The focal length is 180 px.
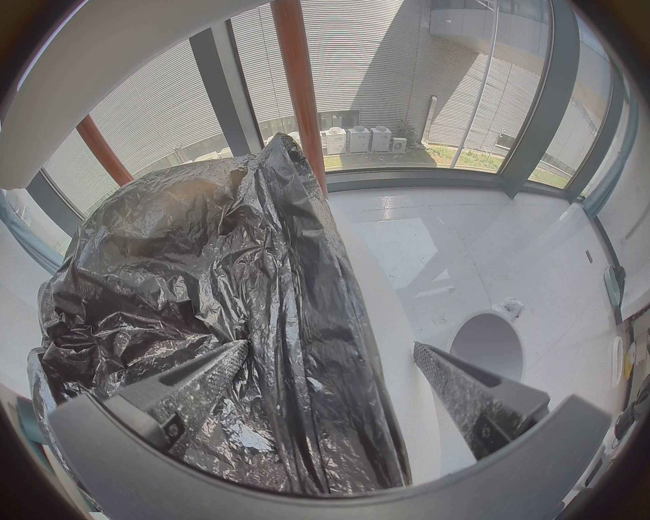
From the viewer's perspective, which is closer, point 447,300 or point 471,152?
point 447,300

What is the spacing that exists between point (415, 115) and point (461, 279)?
698 mm

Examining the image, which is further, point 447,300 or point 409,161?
point 409,161

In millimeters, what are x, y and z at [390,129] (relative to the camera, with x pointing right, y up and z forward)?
(283, 569, 623)

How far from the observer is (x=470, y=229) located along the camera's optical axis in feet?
2.15

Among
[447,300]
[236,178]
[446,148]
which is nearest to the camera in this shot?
[236,178]

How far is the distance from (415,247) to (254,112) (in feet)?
2.60

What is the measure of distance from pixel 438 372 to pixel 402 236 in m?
0.66

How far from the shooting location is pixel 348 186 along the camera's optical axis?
0.76 meters

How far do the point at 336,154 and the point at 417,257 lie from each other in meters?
0.56

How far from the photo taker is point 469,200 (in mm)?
747

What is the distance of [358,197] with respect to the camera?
76.6 centimetres

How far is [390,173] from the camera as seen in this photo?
766 mm

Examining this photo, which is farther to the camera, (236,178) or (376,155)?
(376,155)

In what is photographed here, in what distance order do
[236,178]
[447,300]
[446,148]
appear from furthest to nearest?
[446,148]
[447,300]
[236,178]

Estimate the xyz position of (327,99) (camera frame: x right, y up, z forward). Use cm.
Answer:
(1.2, 60.1, 50.8)

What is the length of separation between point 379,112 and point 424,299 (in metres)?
0.73

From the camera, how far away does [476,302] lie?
50.3 cm

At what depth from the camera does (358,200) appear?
75.6 centimetres

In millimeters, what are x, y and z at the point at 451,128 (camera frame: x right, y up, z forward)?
(602, 630, 596)

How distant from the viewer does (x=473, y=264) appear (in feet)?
1.88

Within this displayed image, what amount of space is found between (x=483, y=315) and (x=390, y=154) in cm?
76.6

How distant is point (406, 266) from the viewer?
0.59 m
